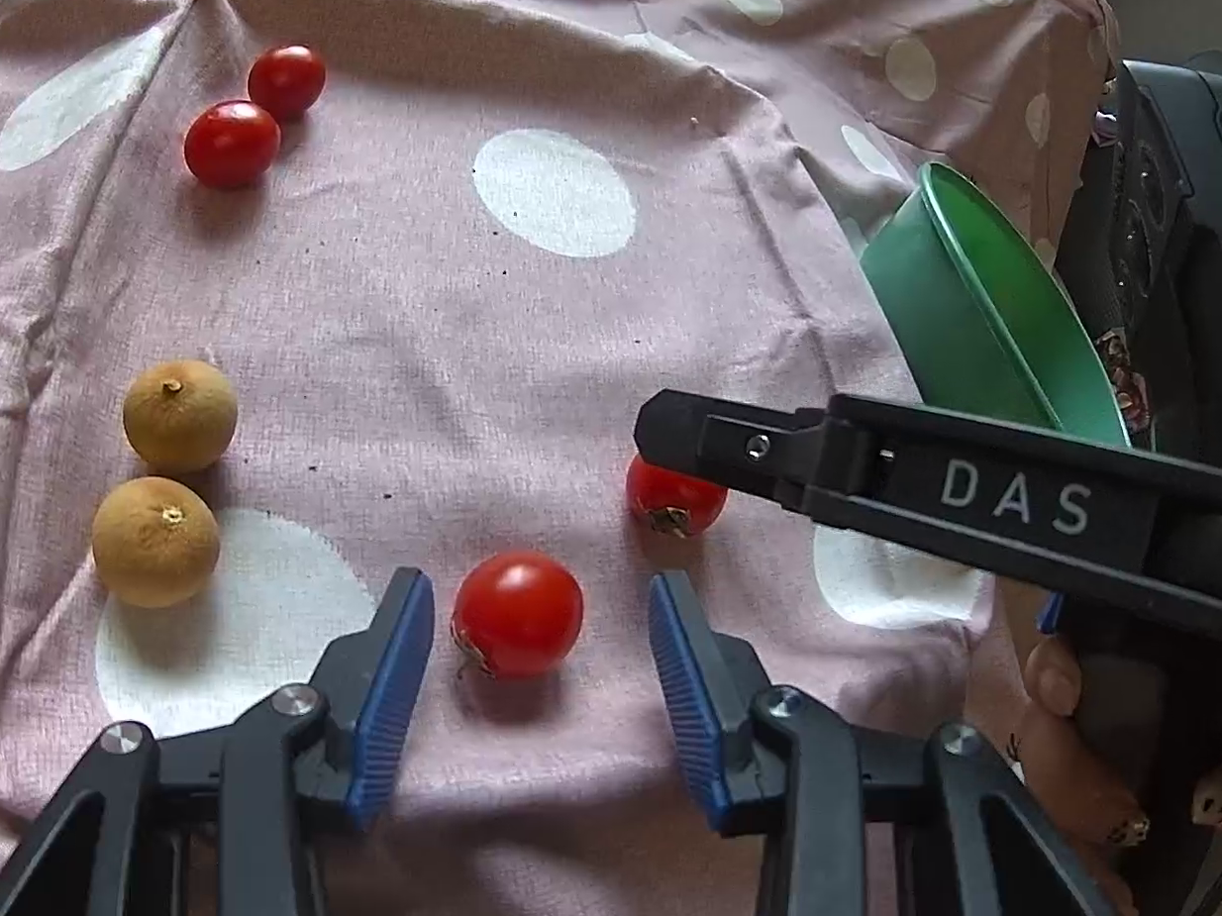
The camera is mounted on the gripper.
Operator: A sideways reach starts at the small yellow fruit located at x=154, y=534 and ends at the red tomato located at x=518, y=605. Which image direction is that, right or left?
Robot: Right.
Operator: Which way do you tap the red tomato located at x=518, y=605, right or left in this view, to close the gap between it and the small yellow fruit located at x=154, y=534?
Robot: Left.
